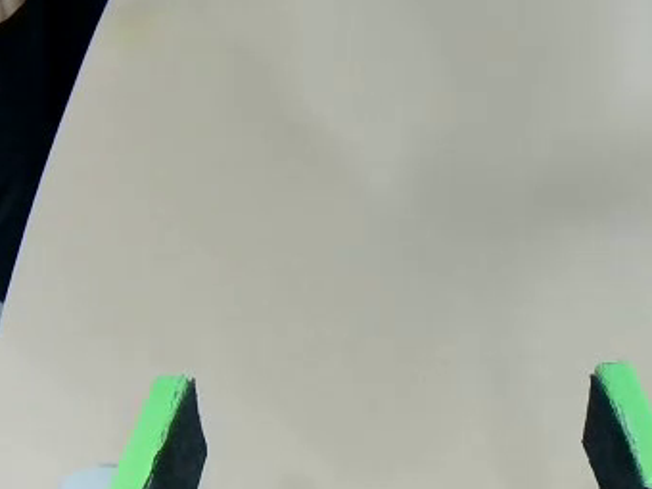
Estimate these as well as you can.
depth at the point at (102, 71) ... 0.459 m
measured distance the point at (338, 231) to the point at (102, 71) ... 0.213 m
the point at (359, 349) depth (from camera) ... 0.347 m
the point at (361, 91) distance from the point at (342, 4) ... 0.081 m
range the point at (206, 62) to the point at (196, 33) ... 0.030 m
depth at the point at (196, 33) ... 0.465 m
